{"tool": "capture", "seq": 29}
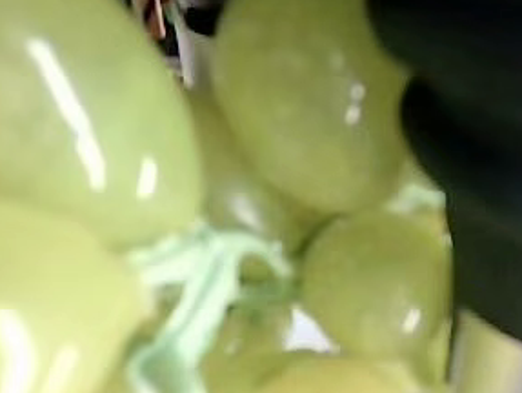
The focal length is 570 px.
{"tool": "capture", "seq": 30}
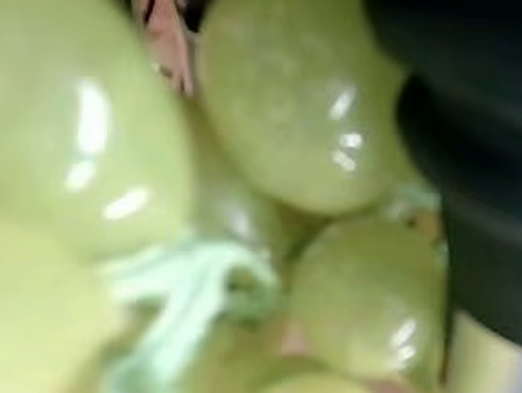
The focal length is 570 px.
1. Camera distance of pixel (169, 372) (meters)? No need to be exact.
0.09 metres
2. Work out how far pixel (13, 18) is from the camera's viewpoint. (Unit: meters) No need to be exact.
0.07 metres
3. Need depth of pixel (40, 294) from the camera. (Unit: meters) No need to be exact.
0.07 metres
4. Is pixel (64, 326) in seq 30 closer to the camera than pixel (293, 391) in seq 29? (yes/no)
yes
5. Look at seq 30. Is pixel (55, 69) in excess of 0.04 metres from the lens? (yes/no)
yes
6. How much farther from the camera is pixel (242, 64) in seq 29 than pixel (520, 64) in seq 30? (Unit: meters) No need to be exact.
0.04 metres
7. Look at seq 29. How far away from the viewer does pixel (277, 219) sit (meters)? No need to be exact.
0.11 metres
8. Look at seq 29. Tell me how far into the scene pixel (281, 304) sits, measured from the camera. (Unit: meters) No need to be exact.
0.11 metres
